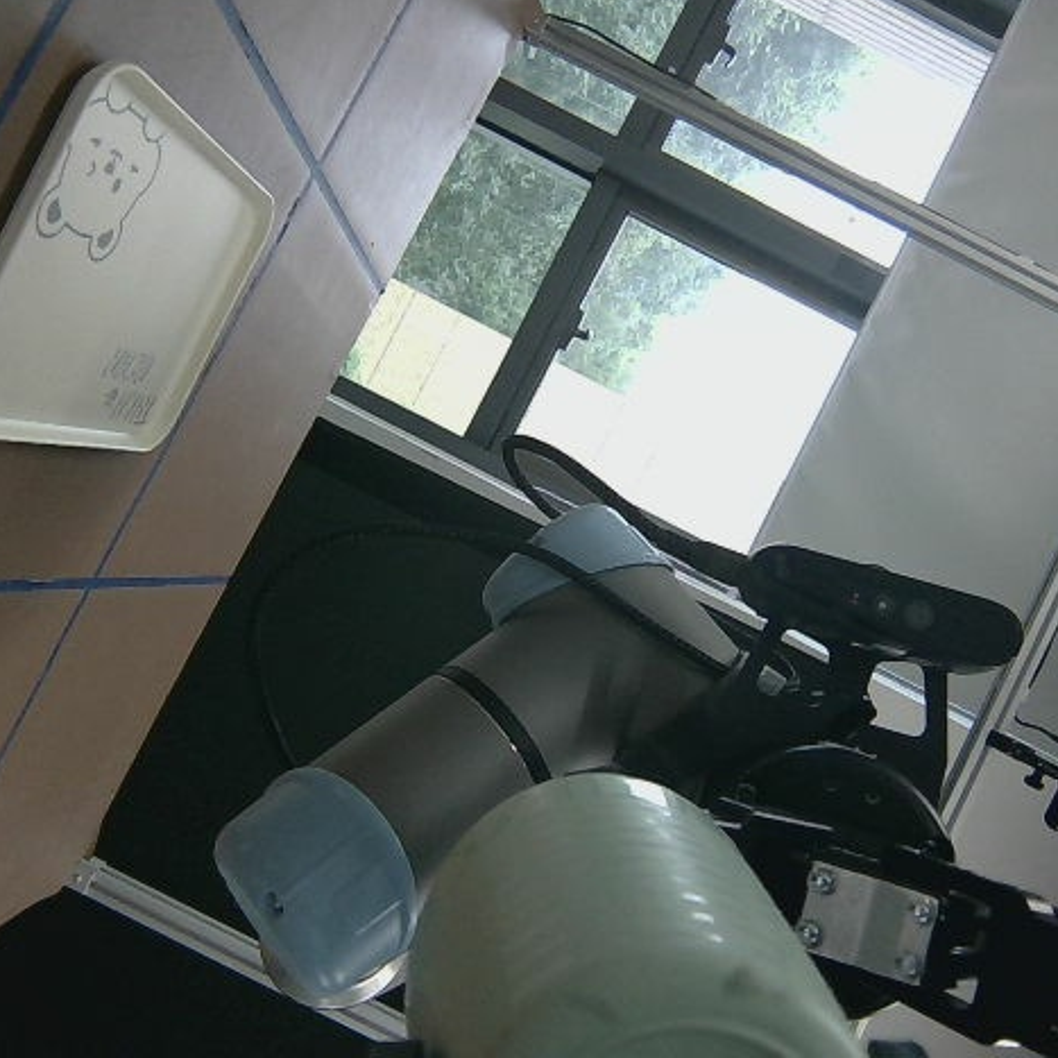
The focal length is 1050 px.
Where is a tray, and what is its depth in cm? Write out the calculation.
Location: (128, 248)
Edges: (31, 441), (192, 121)
Apparent size = √((192 − 31)² + (441 − 121)²) = 358 px
Actual size ≈ 22.3 cm
Depth = focal length × actual size / apparent size = 1050 × 22.3 / 358 = 65.4 cm
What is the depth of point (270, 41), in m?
0.713
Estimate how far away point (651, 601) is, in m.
0.415
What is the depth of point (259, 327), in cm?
95.7
